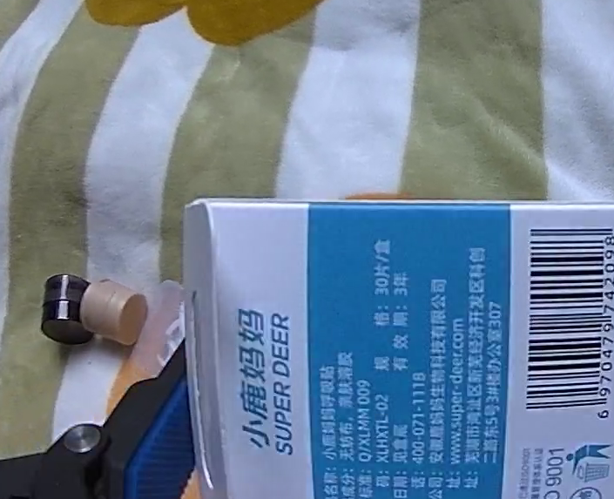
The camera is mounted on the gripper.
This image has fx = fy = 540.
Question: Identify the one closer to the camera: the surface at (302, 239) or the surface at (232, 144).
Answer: The surface at (302, 239).

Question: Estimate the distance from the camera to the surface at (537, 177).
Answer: ~242 mm.

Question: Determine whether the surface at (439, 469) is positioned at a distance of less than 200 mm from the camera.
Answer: Yes.

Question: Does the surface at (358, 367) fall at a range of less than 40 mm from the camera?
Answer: No.

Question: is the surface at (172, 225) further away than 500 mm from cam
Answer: No.

